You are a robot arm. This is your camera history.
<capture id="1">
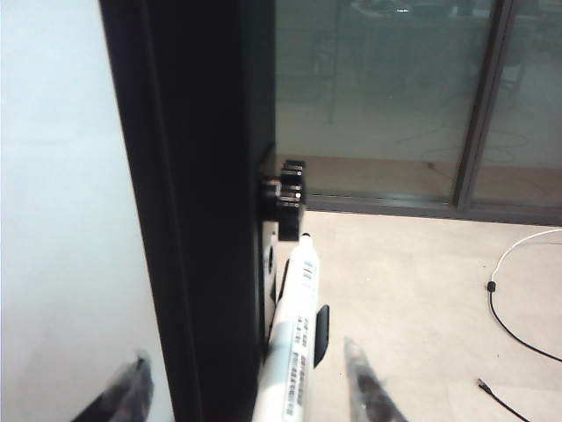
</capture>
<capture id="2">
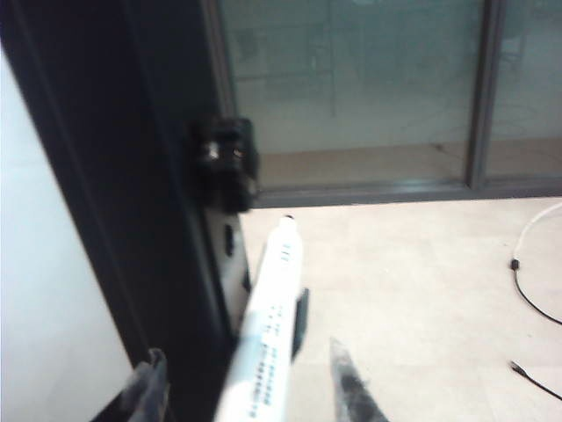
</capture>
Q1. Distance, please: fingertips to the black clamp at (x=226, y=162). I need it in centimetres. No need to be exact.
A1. 5

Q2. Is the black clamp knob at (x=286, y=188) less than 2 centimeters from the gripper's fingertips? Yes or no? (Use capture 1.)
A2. No

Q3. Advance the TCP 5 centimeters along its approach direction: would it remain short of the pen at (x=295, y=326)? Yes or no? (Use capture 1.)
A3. No

